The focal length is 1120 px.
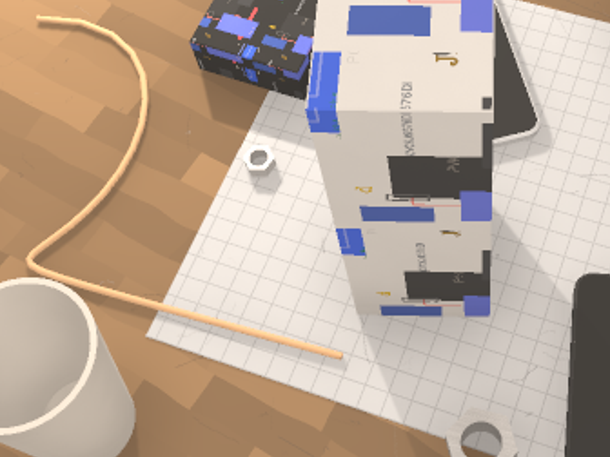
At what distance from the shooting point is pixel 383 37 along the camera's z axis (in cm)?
43.6

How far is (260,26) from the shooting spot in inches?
26.36

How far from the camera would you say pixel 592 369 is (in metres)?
0.571

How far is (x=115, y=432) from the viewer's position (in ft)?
1.884
